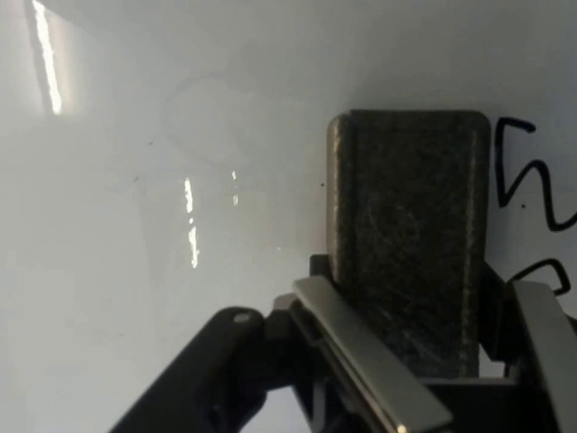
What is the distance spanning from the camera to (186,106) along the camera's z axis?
6.59 inches

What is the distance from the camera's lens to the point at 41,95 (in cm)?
17.0

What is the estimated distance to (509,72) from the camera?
0.16m

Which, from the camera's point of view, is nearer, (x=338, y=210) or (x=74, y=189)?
(x=338, y=210)

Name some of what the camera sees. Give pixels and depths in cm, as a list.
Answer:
- eraser [411,210]: 13.6 cm

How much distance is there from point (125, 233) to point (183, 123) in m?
0.05

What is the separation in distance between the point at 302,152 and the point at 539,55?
3.69 inches

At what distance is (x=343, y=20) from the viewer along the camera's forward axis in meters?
0.16

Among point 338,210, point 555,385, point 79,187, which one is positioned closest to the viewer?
point 555,385

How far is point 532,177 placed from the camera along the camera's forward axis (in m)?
0.17

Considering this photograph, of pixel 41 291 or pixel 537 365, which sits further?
pixel 41 291

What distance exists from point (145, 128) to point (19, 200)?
2.31 inches

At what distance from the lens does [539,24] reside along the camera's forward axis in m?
0.15

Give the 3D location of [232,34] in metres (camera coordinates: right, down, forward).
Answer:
(-0.020, -0.065, 0.161)

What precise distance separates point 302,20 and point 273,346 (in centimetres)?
11.3

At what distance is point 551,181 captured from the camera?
16.6cm

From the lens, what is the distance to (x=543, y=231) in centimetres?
17.1

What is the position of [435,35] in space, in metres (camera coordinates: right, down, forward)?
(0.053, -0.065, 0.157)
